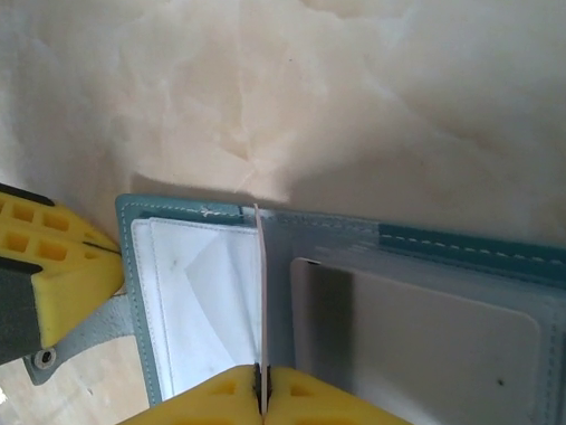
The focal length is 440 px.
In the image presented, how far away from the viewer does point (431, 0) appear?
0.09 metres

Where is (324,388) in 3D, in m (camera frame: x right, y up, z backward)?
(0.007, -0.032, -0.079)

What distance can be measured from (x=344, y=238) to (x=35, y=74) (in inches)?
6.30

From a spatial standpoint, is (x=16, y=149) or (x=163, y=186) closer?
(x=163, y=186)

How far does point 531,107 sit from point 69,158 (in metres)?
0.17

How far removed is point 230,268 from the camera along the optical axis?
13.3 cm

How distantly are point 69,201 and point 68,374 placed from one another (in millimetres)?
111

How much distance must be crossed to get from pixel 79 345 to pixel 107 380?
0.02 metres

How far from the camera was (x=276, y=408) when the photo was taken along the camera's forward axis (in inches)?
2.80

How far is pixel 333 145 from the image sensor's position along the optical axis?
109 millimetres

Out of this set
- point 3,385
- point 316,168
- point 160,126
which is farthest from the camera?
point 3,385

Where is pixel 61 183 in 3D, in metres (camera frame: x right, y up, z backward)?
(-0.101, 0.013, -0.195)

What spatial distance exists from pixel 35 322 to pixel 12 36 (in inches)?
5.13

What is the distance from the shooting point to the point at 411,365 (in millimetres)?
102

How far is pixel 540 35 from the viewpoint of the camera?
0.262ft

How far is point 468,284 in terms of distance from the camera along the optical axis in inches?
3.60

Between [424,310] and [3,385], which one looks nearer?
[424,310]

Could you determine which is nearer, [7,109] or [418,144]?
[418,144]

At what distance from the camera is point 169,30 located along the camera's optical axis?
13.3 cm

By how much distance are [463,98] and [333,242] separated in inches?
1.78

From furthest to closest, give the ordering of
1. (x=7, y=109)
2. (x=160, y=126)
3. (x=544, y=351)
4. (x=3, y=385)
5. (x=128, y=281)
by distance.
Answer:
1. (x=3, y=385)
2. (x=7, y=109)
3. (x=128, y=281)
4. (x=160, y=126)
5. (x=544, y=351)

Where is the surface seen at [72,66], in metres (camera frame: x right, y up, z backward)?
(-0.083, 0.057, -0.169)

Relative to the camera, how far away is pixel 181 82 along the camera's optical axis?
0.14 metres
